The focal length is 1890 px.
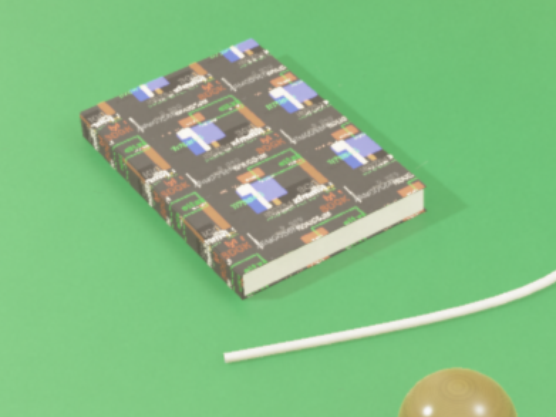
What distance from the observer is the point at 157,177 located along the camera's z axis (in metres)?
1.250

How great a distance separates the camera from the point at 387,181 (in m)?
1.234

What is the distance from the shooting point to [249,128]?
4.214 ft

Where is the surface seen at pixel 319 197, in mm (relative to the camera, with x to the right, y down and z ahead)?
(27, -7, 1225)

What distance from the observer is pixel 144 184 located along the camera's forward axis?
1.255 m

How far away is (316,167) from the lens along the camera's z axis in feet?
4.097

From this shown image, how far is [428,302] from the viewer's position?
1.176 meters

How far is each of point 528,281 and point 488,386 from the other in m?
0.167

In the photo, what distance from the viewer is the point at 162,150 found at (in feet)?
4.173

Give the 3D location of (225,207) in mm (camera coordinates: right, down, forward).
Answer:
(-34, -1, 1223)

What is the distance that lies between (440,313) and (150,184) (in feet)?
0.716

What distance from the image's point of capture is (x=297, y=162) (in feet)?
4.112

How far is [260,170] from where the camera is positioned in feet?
4.100

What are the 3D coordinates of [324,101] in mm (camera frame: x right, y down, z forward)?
(32, -73, 1303)
